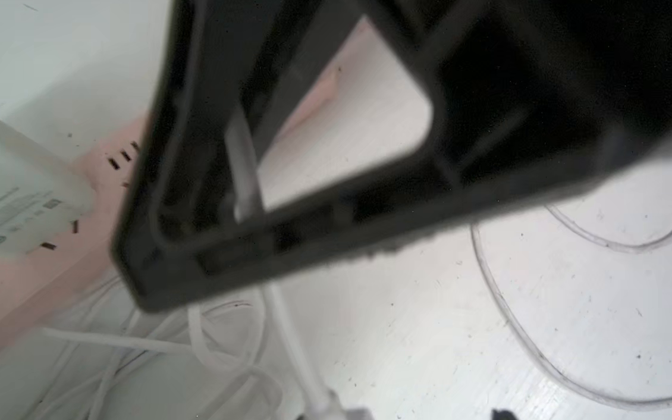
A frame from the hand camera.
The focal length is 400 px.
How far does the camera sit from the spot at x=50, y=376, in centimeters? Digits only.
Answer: 22.8
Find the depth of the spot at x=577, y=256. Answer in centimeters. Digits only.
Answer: 22.1
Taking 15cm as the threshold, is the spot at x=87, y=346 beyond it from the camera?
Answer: yes
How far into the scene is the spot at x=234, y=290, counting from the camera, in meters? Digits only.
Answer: 0.064
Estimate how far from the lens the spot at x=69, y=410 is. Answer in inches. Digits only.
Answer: 8.8
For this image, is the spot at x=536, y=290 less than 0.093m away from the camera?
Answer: no
